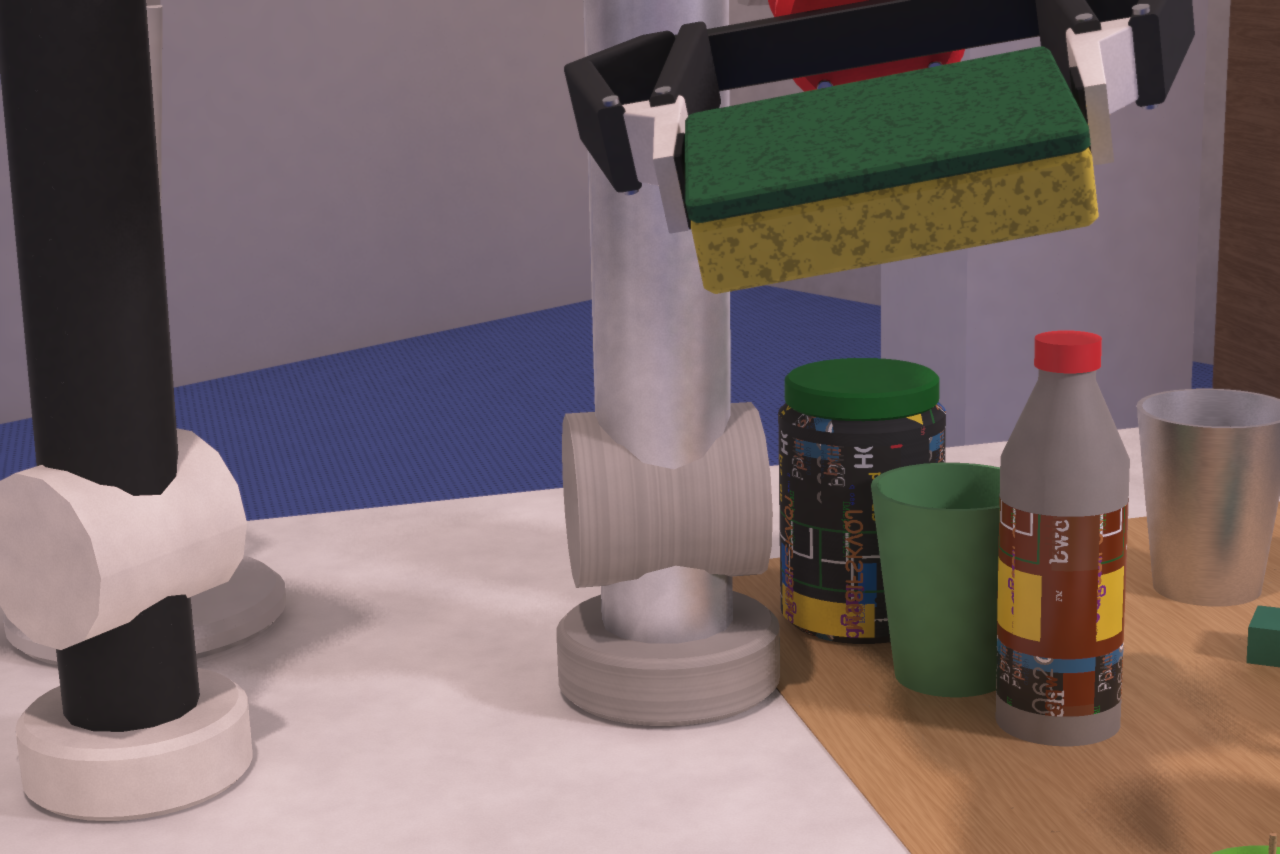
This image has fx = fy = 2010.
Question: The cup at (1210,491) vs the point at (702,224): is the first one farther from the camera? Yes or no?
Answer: yes

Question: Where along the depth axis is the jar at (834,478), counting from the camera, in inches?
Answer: 41.1

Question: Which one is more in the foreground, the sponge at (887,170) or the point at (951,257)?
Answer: sponge at (887,170)

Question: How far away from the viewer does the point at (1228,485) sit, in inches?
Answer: 42.6

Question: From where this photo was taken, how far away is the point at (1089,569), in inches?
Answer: 36.1

